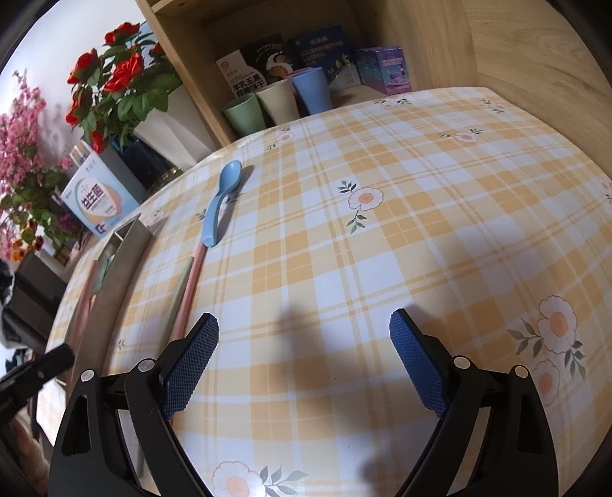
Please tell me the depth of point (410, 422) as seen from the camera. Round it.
approx. 0.08 m

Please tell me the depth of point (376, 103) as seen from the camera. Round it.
approx. 0.34 m

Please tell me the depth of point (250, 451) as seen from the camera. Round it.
approx. 0.10 m

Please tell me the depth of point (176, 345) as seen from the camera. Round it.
approx. 0.08 m

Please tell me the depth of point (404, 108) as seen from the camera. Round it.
approx. 0.29 m

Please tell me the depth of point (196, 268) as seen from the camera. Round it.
approx. 0.22 m

